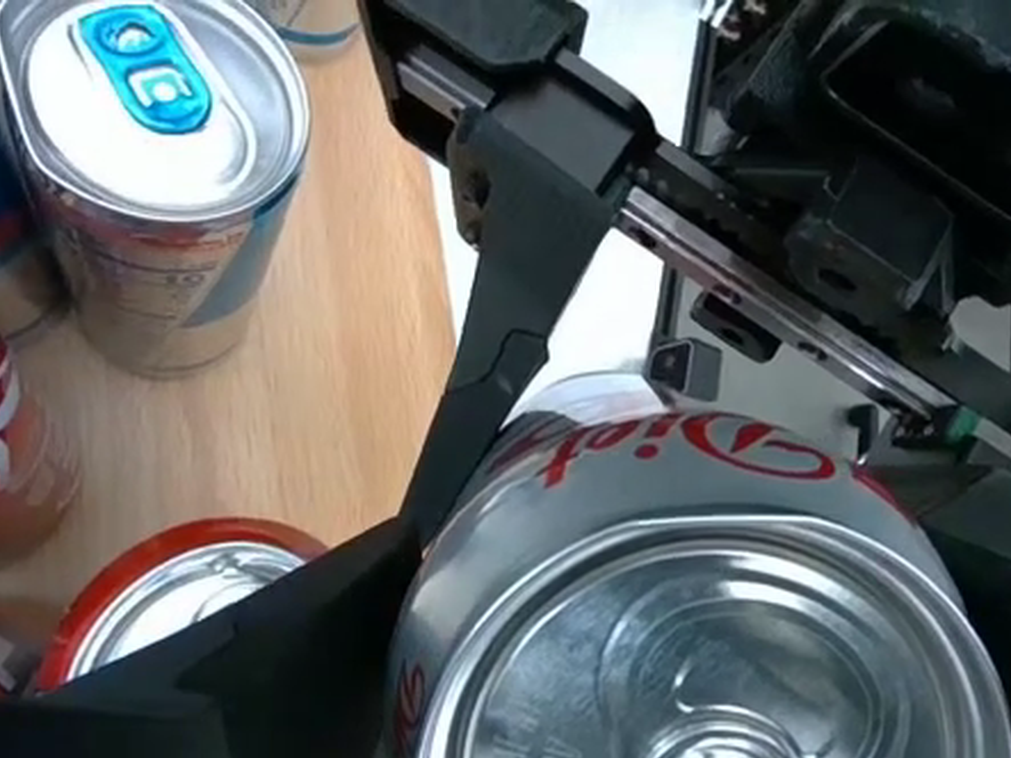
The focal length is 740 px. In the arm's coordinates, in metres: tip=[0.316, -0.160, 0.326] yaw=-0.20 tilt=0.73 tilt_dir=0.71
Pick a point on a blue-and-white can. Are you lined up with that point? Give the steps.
Blue-and-white can: at (309, 33)
Spot straight below the gripper: (640, 547)
Offset right in the picture: about -0.035 m
Offset up in the picture: about 0.191 m
Picture right, in the arm's axes = (cos(yaw), sin(yaw)) = (cos(-0.20), sin(-0.20)) = (0.980, -0.199)
Picture up, in the arm's axes = (-sin(yaw), cos(yaw)) = (0.199, 0.980)
Move = offset right * picture right + offset up * picture up = -0.035 * (0.980, -0.199) + 0.191 * (0.199, 0.980) = (0.004, 0.194) m
New position = tip + move = (0.316, -0.160) + (0.004, 0.194) = (0.320, 0.034) m
Length of the move = sqrt(0.004^2 + 0.194^2) = 0.194 m
Lined up (within 0.02 m)? 0.194 >= 0.02, so no
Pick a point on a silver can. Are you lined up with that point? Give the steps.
Silver can: at (690, 651)
Spot straight below the gripper: (640, 547)
Offset right in the picture: about -0.017 m, after correcting for the viewing angle (in raw pixels, the point is right of the landing spot)
Offset up in the picture: about -0.011 m
Picture right, in the arm's axes = (cos(yaw), sin(yaw)) = (cos(-0.20), sin(-0.20)) = (0.980, -0.199)
Picture up, in the arm's axes = (-sin(yaw), cos(yaw)) = (0.199, 0.980)
Move = offset right * picture right + offset up * picture up = -0.017 * (0.980, -0.199) + (-0.011) * (0.199, 0.980) = (-0.019, -0.007) m
New position = tip + move = (0.316, -0.160) + (-0.019, -0.007) = (0.297, -0.167) m
Length of the move = sqrt((-0.019)^2 + (-0.007)^2) = 0.02025 m
Lined up (within 0.02 m)? 0.02025 >= 0.02, so no
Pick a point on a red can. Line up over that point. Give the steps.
Red can: at (213, 560)
Spot straight below the gripper: (640, 547)
Offset right in the picture: about -0.054 m
Offset up in the picture: about -0.002 m
Picture right, in the arm's axes = (cos(yaw), sin(yaw)) = (cos(-0.20), sin(-0.20)) = (0.980, -0.199)
Picture up, in the arm's axes = (-sin(yaw), cos(yaw)) = (0.199, 0.980)
Move = offset right * picture right + offset up * picture up = -0.054 * (0.980, -0.199) + (-0.002) * (0.199, 0.980) = (-0.053, 0.009) m
New position = tip + move = (0.316, -0.160) + (-0.053, 0.009) = (0.263, -0.151) m
Length of the move = sqrt((-0.053)^2 + 0.009^2) = 0.054 m
Lined up before the move (within 0.02 m)? 0.054 >= 0.02, so no
